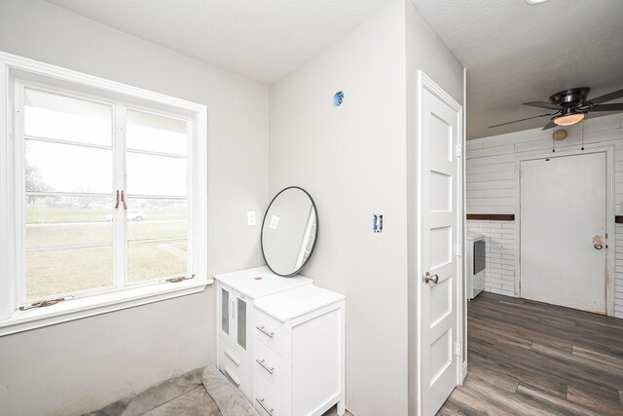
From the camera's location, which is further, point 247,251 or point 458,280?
point 247,251

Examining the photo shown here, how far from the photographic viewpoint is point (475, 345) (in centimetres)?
254

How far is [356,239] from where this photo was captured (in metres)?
1.69

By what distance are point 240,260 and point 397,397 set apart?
1.57 metres

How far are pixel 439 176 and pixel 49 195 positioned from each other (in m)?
2.61

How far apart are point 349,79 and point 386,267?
1.29 meters

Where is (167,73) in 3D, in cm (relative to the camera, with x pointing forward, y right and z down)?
(191, -111, -104)

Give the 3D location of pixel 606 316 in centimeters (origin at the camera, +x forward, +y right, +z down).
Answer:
(321, 384, 141)

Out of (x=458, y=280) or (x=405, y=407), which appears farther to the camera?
(x=458, y=280)

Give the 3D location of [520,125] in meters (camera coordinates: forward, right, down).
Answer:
(3.59, 3.05, -1.21)

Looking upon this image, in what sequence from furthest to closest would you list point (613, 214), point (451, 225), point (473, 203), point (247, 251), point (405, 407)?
point (473, 203), point (613, 214), point (247, 251), point (451, 225), point (405, 407)

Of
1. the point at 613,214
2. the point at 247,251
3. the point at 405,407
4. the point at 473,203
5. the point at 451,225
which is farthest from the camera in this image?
the point at 473,203

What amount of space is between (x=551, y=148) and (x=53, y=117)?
5603 millimetres

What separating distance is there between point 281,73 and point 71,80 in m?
1.49

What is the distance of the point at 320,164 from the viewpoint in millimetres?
1950

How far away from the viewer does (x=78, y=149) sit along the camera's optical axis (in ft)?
5.50

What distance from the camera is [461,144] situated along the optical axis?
2.04 m

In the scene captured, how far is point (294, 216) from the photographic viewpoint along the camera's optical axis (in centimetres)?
214

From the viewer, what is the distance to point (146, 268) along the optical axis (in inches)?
75.7

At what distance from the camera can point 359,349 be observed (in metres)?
1.64

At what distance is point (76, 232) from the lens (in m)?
1.67

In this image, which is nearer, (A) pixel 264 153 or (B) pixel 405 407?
(B) pixel 405 407

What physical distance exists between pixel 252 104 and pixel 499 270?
4507 mm
